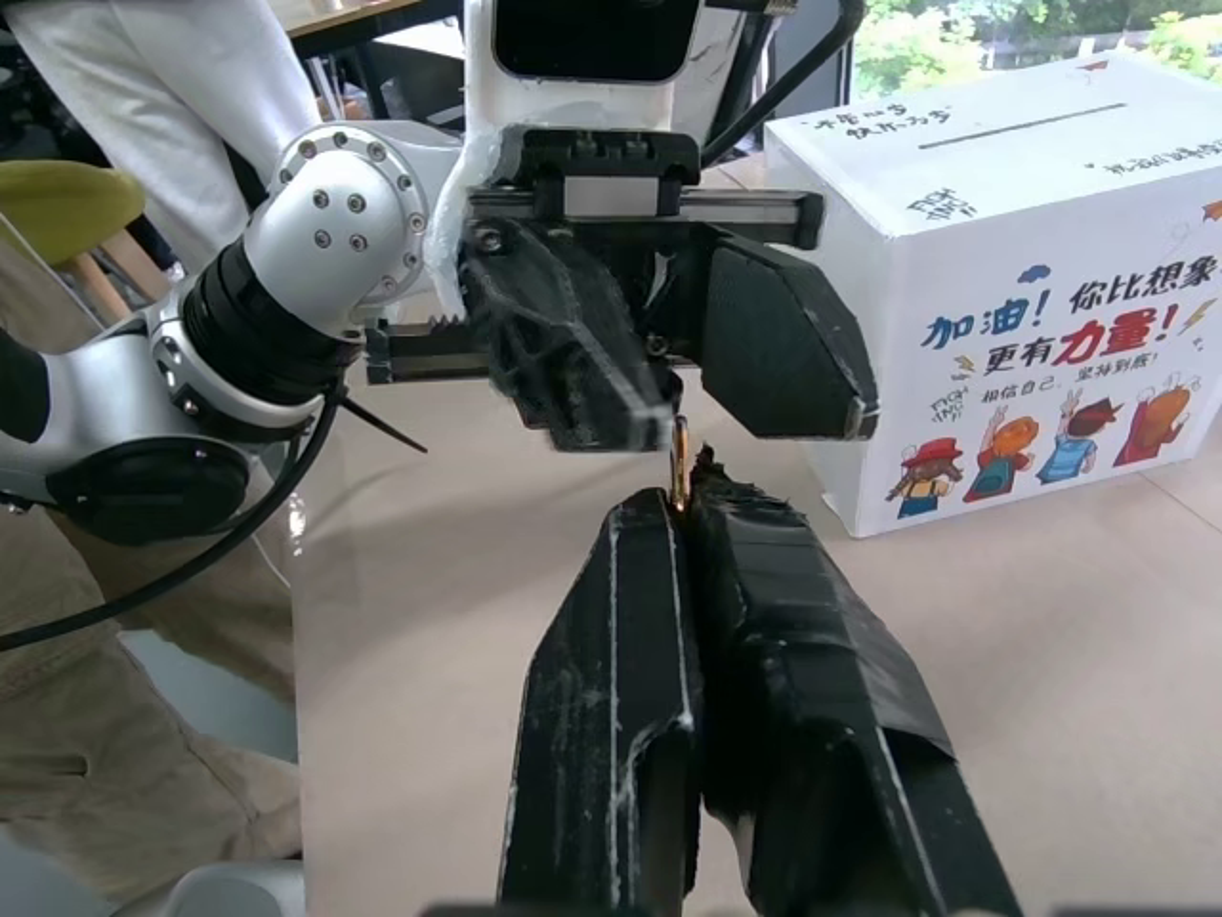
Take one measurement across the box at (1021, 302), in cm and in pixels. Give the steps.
Real span ≈ 20.6 cm
Opposite edges: (976, 85), (1060, 489)
Apparent span = √((1060 - 976)² + (489 - 85)²) = 413 px
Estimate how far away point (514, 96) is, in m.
0.177
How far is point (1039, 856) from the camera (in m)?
0.232
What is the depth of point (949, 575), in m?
0.326
